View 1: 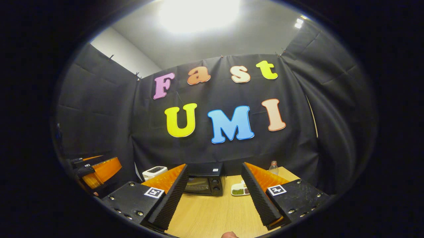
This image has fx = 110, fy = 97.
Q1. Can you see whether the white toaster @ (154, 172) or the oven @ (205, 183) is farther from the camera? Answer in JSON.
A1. {"result": "white toaster"}

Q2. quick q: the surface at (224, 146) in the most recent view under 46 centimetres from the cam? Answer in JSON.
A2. {"result": false}

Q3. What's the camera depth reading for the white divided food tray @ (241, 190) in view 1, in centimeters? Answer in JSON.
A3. {"result_cm": 50.7}

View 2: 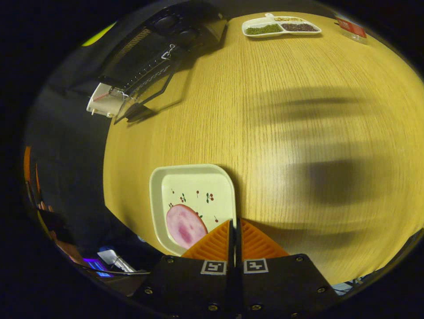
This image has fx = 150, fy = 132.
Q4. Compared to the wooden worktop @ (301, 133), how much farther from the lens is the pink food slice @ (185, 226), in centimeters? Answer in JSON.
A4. {"result_cm": 5.9}

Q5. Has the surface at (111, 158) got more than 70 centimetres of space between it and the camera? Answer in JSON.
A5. {"result": false}

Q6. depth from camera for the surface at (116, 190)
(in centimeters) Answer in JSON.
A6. {"result_cm": 38.5}

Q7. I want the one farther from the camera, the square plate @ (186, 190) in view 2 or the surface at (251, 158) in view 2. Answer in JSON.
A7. {"result": "square plate @ (186, 190) in view 2"}

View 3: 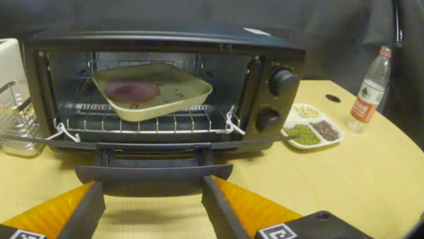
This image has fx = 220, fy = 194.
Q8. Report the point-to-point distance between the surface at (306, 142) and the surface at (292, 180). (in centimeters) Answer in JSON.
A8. {"result_cm": 10.9}

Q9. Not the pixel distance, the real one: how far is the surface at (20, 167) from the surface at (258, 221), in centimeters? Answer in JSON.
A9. {"result_cm": 33.1}

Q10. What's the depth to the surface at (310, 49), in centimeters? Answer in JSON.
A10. {"result_cm": 72.6}

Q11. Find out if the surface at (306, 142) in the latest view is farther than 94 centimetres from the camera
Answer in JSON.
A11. {"result": false}

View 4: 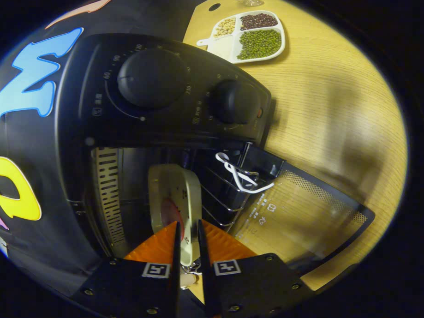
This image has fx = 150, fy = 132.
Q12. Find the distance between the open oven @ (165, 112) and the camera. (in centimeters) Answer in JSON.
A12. {"result_cm": 7.7}

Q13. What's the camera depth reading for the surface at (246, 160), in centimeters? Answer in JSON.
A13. {"result_cm": 14.3}

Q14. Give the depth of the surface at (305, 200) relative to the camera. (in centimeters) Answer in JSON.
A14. {"result_cm": 13.1}

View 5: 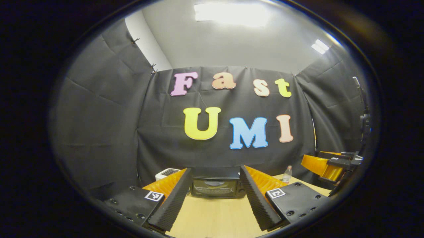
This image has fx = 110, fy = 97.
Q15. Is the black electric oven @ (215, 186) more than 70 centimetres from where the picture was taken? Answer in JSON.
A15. {"result": false}

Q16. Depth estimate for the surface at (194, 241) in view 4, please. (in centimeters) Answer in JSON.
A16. {"result_cm": 12.6}

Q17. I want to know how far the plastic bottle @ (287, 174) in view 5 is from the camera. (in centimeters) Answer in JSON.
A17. {"result_cm": 47.4}

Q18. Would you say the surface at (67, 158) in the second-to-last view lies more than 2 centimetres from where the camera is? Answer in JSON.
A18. {"result": true}

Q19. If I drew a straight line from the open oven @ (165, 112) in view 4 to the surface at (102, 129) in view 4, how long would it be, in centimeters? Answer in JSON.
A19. {"result_cm": 3.7}

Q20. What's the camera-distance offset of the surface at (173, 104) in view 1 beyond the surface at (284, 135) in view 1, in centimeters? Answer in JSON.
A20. {"result_cm": 18.1}

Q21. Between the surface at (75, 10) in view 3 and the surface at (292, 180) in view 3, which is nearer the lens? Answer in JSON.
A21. {"result": "surface at (292, 180) in view 3"}

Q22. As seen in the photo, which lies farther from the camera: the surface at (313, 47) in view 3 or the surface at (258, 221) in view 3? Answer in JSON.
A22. {"result": "surface at (313, 47) in view 3"}

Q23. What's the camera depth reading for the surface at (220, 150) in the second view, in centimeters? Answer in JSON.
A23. {"result_cm": 17.9}

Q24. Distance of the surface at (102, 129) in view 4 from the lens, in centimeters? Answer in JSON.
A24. {"result_cm": 5.9}

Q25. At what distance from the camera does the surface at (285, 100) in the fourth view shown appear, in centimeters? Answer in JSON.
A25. {"result_cm": 14.6}

